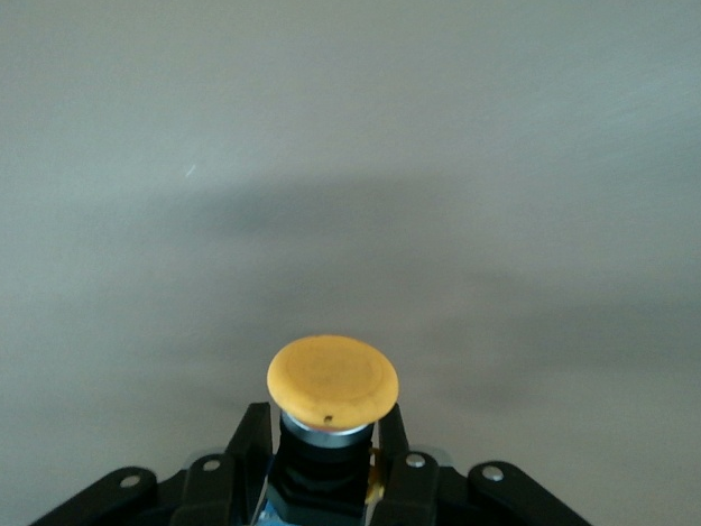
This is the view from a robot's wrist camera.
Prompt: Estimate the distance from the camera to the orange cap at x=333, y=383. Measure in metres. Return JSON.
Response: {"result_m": 0.130}

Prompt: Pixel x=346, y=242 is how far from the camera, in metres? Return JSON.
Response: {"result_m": 0.240}

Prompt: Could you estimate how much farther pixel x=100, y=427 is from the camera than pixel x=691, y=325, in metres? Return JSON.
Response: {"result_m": 0.101}

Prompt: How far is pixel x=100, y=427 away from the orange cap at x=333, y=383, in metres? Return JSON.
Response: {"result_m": 0.266}

